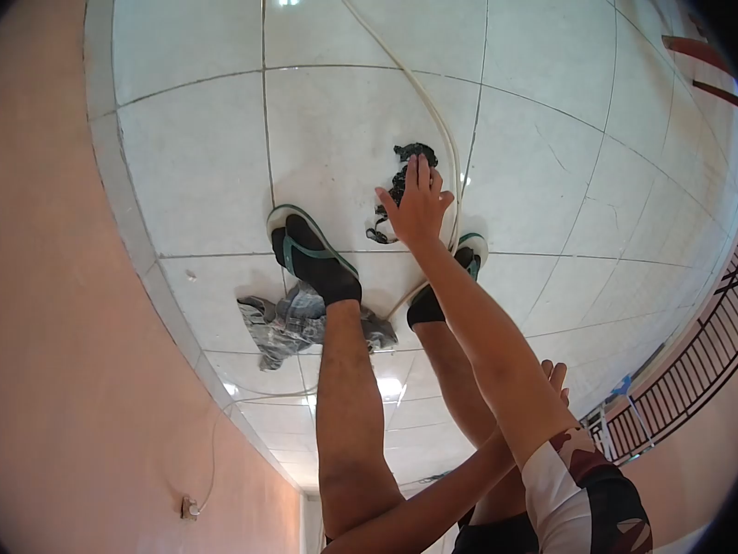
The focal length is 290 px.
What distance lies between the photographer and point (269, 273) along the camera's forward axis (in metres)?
0.664

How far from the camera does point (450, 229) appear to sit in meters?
0.626

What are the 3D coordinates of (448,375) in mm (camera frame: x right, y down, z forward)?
(167, 200, 545)

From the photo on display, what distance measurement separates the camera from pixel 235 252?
61.1 centimetres

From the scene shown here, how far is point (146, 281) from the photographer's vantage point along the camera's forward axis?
0.544 meters

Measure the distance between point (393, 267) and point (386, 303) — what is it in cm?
12.2

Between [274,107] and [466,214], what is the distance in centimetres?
45.9

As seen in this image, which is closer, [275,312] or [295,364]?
[275,312]

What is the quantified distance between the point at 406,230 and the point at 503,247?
0.350 metres

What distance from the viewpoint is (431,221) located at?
0.477m

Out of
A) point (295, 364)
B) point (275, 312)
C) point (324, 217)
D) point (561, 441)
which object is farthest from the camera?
point (295, 364)

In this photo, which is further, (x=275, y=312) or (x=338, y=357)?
(x=275, y=312)

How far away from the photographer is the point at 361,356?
49.7cm

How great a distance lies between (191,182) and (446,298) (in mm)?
537

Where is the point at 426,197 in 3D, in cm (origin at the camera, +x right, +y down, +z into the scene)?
(10.3, -13.9, 48.3)

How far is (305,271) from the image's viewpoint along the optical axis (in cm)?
59.7

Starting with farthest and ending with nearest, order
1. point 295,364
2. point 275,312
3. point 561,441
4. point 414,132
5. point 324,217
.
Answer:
point 295,364 > point 275,312 > point 324,217 > point 414,132 > point 561,441

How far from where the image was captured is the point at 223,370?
92.1 cm

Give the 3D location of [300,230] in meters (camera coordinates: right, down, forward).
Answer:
(-0.137, -0.094, 0.557)

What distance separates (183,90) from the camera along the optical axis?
1.173 feet

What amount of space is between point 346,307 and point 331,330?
0.058 m

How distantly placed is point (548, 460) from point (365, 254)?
0.555m

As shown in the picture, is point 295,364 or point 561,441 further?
point 295,364
